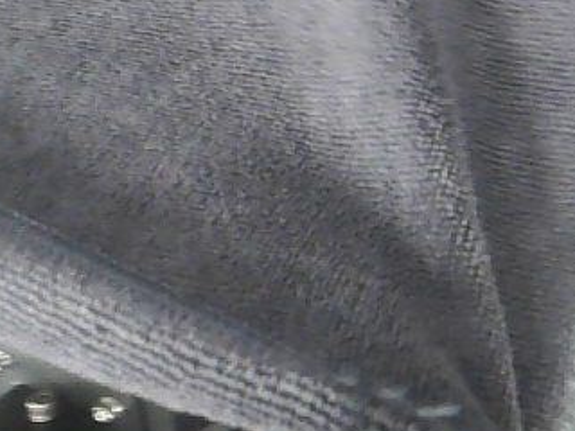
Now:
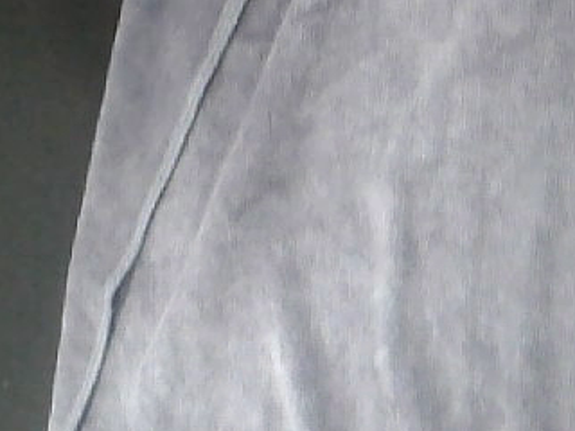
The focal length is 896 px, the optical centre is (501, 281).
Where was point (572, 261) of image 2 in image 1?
out of view
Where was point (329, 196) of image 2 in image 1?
out of view
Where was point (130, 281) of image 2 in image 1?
out of view
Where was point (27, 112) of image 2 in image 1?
out of view
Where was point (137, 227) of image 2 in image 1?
out of view
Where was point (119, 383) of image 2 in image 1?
out of view
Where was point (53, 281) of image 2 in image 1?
out of view
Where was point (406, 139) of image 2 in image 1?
out of view
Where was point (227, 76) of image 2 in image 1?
out of view
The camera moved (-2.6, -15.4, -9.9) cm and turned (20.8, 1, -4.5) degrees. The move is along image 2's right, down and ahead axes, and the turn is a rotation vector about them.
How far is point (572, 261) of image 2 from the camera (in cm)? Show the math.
Match in image 1: out of view, so can't triangulate
Depth by eye: about 29.8 cm
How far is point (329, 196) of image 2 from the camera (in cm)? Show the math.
Match in image 1: out of view, so can't triangulate
Depth by eye: about 33.2 cm
